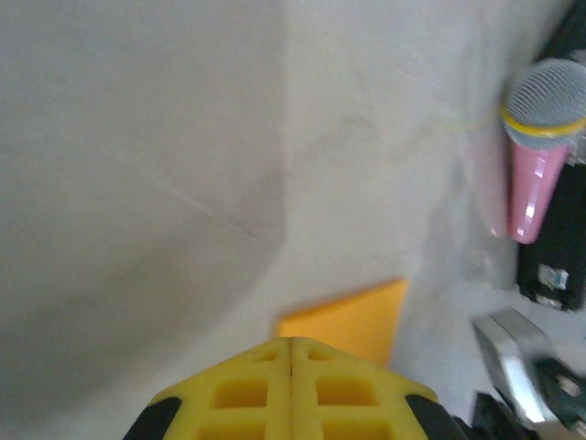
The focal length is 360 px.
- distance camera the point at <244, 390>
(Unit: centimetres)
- Approximately 7.1 cm.
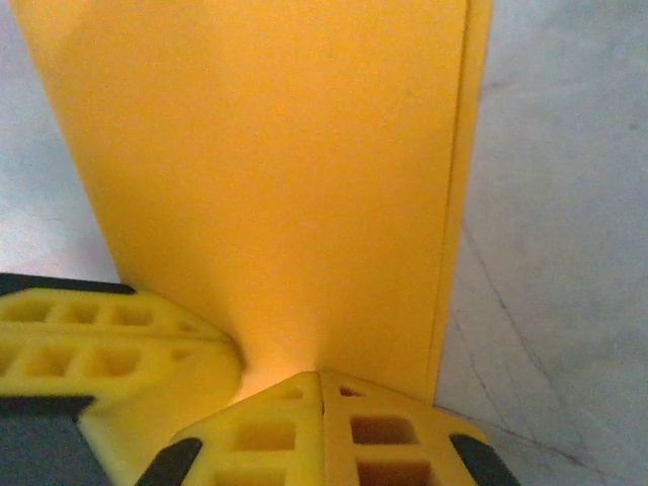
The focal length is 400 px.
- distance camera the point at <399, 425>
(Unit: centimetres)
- Approximately 7.0 cm.
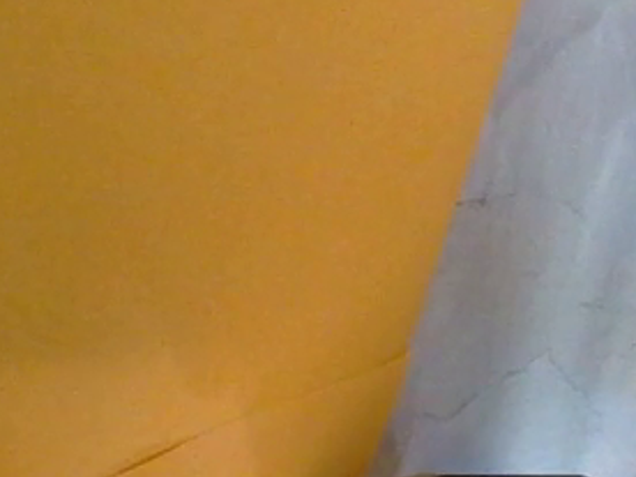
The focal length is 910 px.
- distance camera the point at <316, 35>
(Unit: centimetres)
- Approximately 10.8 cm.
